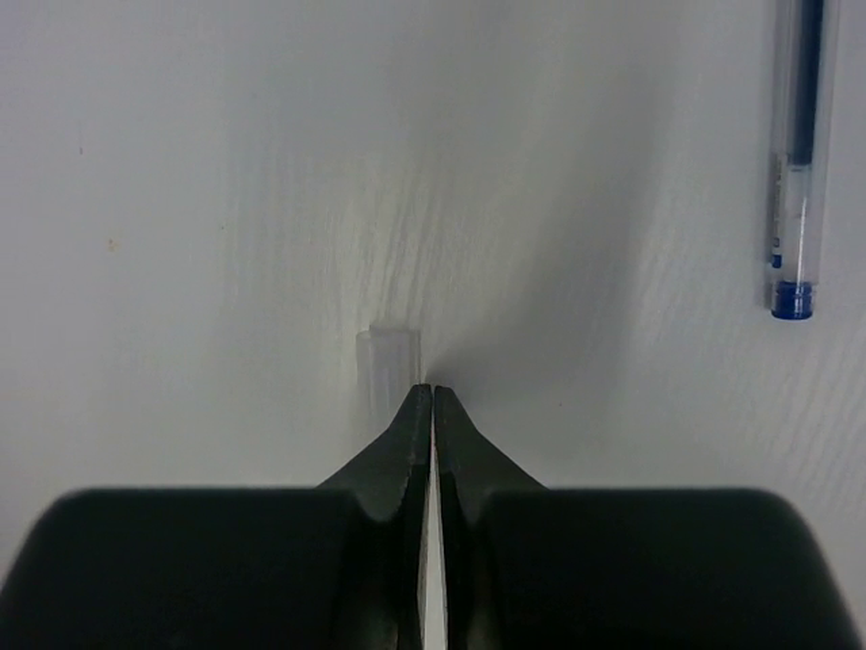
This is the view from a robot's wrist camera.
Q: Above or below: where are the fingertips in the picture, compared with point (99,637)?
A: Above.
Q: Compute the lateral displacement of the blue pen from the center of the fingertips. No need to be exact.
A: 8 cm right.
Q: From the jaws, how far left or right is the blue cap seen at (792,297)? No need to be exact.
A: 8 cm right.
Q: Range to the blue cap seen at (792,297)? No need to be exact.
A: 12 cm.
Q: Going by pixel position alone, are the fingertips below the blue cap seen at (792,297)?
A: Yes.
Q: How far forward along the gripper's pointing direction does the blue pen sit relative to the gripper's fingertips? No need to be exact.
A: 3 cm.
